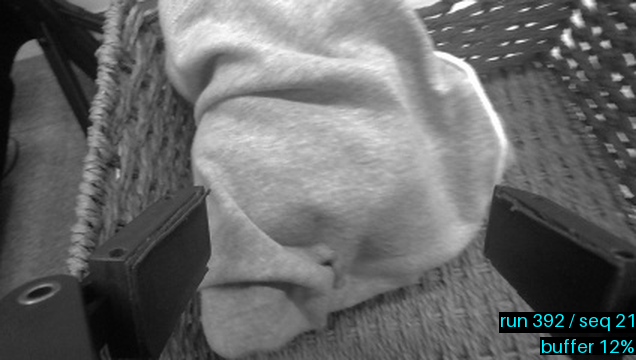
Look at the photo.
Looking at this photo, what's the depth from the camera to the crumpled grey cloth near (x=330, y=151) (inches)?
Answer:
4.5 inches, roughly.
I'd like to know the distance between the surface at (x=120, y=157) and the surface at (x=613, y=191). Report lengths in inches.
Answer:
Roughly 10.6 inches.
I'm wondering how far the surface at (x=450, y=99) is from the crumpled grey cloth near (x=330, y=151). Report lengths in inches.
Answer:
2.2 inches or so.
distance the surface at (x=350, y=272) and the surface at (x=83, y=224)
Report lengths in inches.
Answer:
About 4.0 inches apart.
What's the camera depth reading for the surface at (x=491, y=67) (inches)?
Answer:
Close to 9.4 inches.
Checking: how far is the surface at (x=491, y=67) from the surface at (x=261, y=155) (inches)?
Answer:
I get 8.2 inches.
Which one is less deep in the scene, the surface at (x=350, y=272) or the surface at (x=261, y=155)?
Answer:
The surface at (x=261, y=155) is closest.
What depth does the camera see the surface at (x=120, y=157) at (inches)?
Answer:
Looks like 5.3 inches.
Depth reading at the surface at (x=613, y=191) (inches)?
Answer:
Depth: 7.7 inches.
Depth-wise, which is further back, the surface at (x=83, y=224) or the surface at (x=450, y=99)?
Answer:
The surface at (x=450, y=99) is the farther one.
